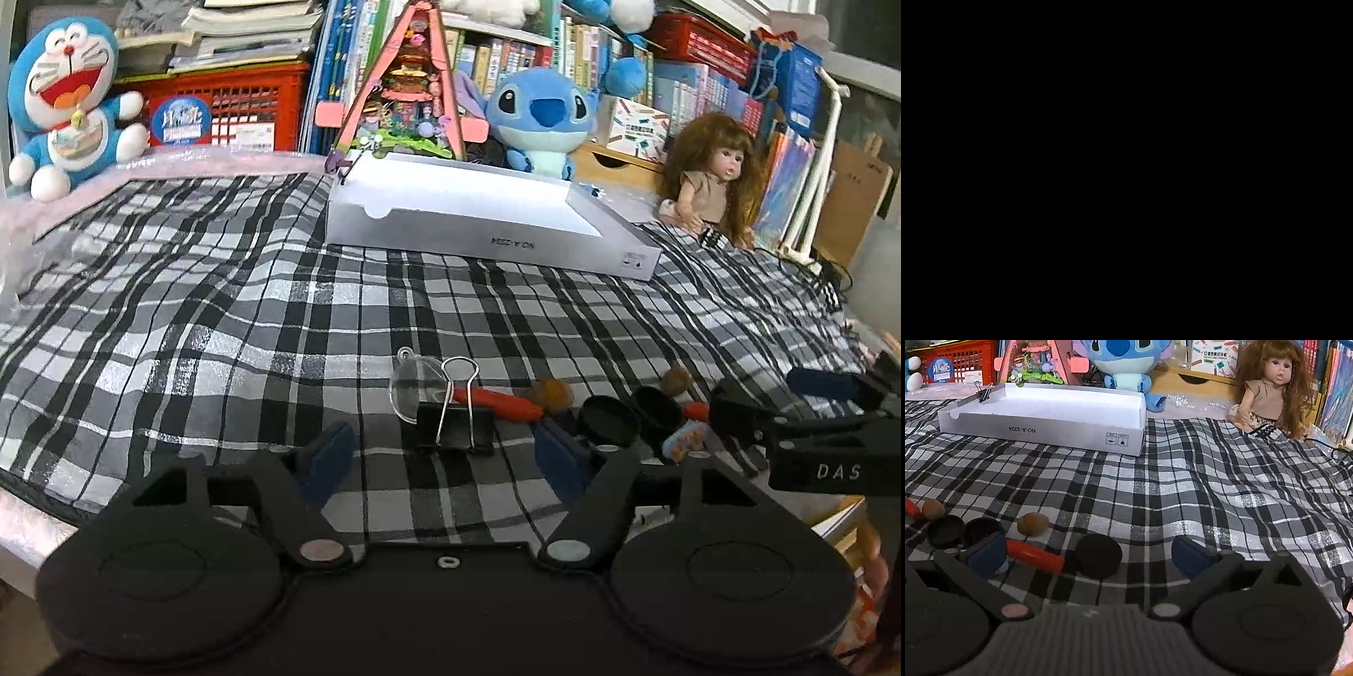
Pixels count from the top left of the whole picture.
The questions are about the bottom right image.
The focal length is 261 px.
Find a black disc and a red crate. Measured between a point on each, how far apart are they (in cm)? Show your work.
Black disc: at (1098, 554), depth ~ 17.5 cm
Red crate: at (962, 358), depth ~ 61.1 cm
Difference across the image ~ 52.2 cm
Depth difference = 61.1 - 17.5 = 43.6 cm
Distance = sqrt(difference across the image**2 + depth difference**2) = sqrt(52.2**2 + 43.6**2) = 68.0 cm
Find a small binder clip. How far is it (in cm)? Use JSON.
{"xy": [984, 393], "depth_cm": 45.6}
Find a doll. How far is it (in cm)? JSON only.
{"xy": [1269, 389], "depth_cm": 44.1}
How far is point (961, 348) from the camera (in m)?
0.59
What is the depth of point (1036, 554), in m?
0.17
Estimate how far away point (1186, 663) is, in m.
0.04
